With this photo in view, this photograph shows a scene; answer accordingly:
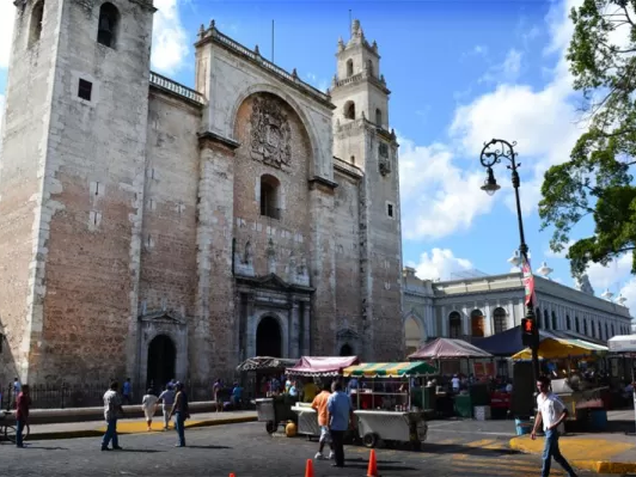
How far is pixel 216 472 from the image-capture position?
9463 mm

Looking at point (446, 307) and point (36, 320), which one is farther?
point (446, 307)

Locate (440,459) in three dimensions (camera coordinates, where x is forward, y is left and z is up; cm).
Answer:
(1083, -227, -410)

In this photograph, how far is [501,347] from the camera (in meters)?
23.2

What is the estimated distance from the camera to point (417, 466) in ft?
32.9

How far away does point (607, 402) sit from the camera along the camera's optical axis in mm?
20692

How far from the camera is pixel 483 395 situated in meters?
20.3

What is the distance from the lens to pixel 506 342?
23268 mm

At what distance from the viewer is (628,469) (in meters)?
9.51

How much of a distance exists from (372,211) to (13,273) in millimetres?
21278

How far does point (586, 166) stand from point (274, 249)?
14733 millimetres

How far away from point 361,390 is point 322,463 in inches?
234

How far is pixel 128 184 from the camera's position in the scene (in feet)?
74.7

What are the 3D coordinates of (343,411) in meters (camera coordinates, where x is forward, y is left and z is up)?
(10.53, -0.46, -3.12)

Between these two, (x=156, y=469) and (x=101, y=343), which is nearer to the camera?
(x=156, y=469)

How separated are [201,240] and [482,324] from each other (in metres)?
29.3

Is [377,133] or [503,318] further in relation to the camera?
[503,318]

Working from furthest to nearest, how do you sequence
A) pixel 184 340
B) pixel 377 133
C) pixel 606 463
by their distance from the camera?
pixel 377 133 → pixel 184 340 → pixel 606 463

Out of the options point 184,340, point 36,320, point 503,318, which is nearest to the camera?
point 36,320

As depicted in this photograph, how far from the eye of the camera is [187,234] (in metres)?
24.8

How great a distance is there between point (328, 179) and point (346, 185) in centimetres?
308

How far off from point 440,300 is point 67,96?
3528 cm

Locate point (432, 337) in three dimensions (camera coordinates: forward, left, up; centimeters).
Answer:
(4772, -933, -811)
